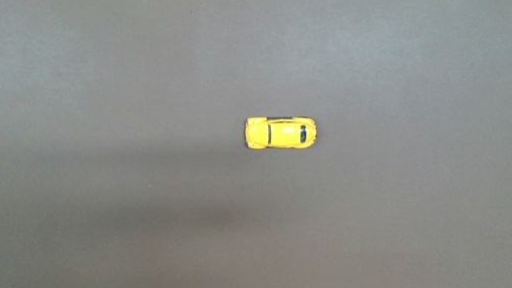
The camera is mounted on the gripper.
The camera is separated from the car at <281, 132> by 55.3 centimeters.
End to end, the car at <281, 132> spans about 10.5 centimeters.
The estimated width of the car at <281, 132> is 4.5 centimeters.
